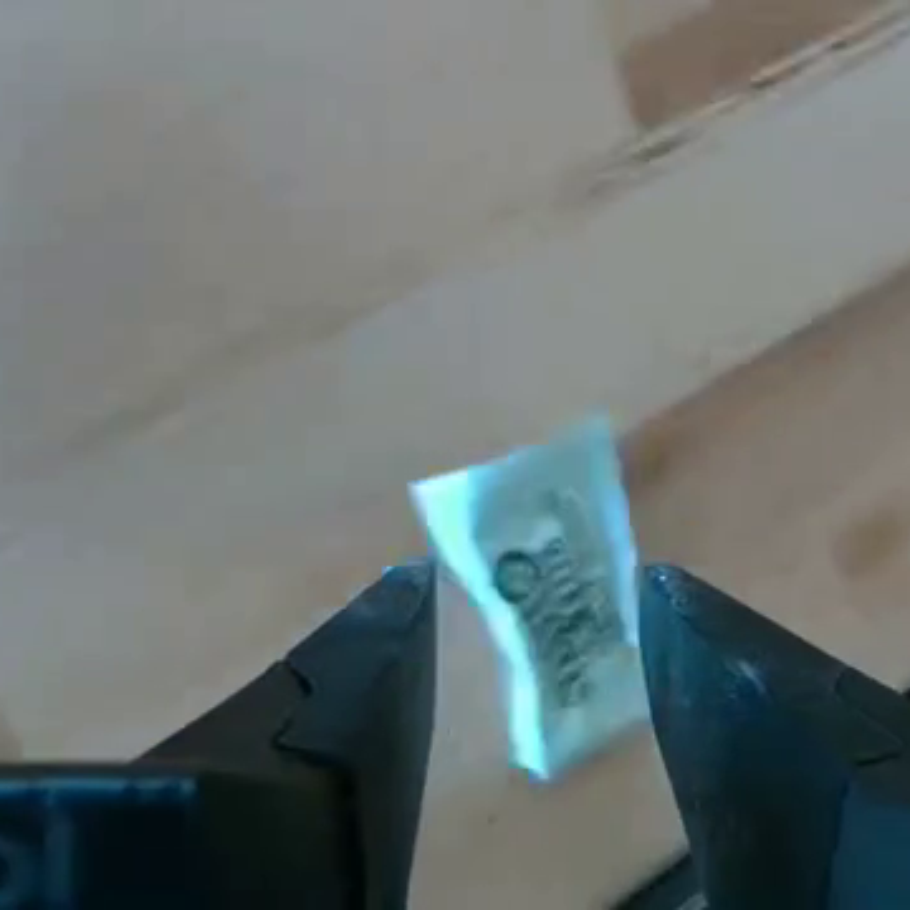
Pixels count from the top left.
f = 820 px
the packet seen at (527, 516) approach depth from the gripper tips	2.9 cm
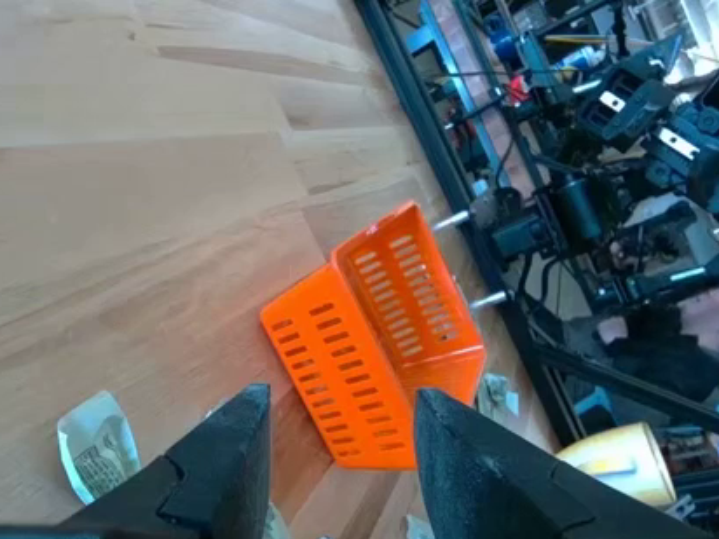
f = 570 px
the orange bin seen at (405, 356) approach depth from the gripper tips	26.2 cm
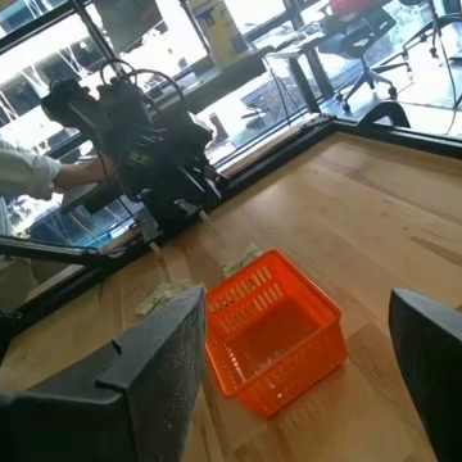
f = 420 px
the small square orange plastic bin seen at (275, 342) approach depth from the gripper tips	25.9 cm
